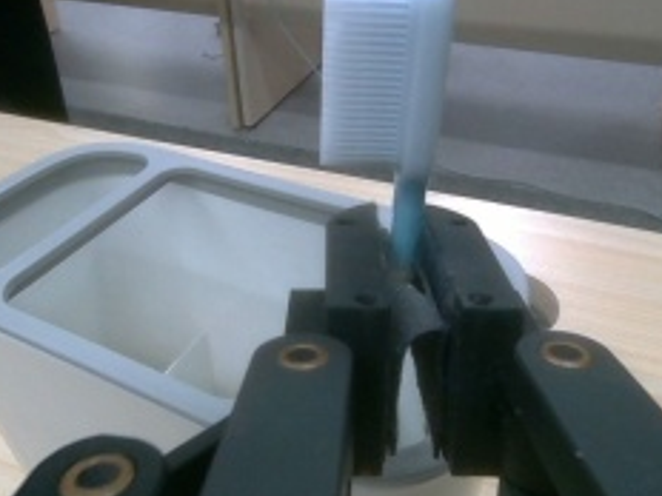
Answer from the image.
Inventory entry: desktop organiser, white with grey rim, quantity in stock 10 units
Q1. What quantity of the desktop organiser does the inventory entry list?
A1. The inventory entry lists 10 units in stock.

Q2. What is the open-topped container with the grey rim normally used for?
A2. It is normally used for storing and sorting small items.

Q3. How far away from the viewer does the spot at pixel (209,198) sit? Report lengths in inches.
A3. ~7.6 in.

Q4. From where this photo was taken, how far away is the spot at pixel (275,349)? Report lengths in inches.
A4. ~2.9 in.

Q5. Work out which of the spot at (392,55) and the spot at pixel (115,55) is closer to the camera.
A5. The spot at (392,55).

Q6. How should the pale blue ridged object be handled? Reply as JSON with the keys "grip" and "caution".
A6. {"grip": "Hold it firmly by its narrow end", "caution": "Avoid pressing or bending the ridged part"}

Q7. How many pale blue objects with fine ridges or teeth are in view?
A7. There is one pale blue object with fine ridges or teeth.

